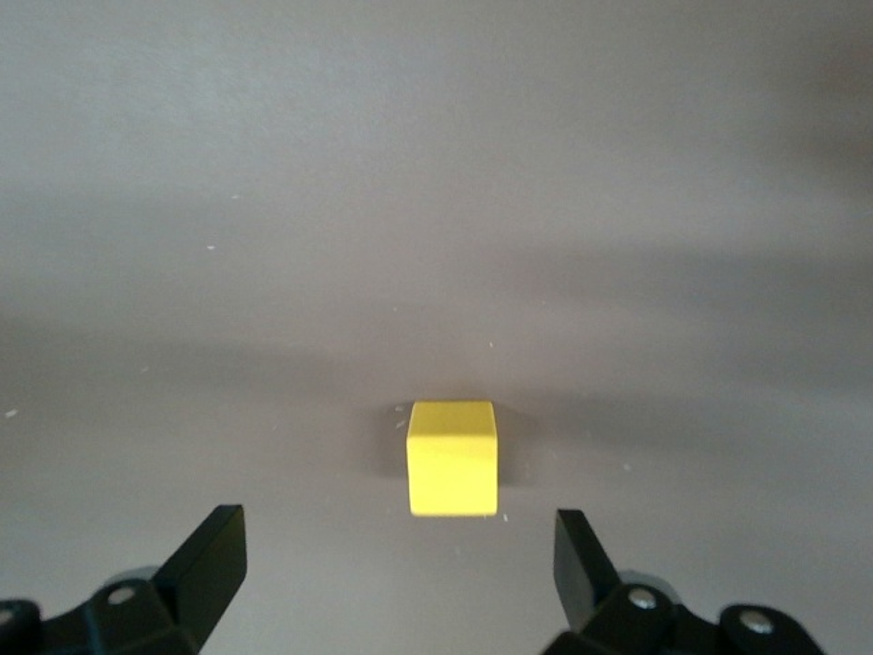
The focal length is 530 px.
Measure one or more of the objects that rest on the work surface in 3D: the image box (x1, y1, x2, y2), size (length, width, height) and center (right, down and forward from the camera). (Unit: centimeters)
1. yellow cube: [406, 401, 498, 516], [5.1, 4.9, 5.0], [1.0, 7.4, 31.6] cm

